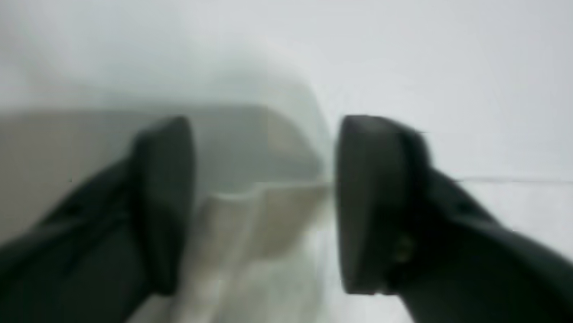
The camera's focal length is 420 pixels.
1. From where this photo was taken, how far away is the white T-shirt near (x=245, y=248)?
12.6 cm
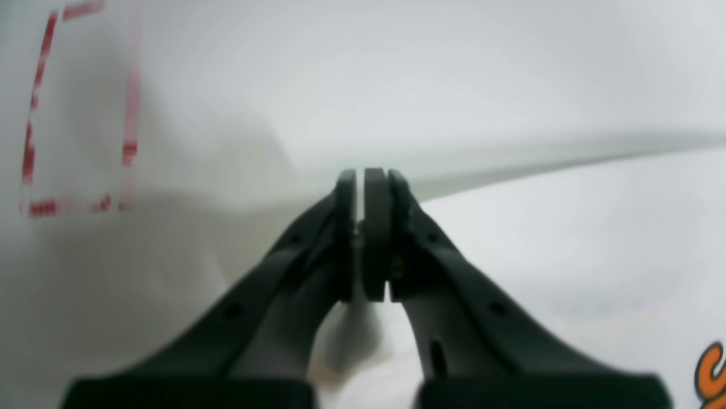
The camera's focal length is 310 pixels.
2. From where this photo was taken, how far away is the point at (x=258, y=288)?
6.8 cm
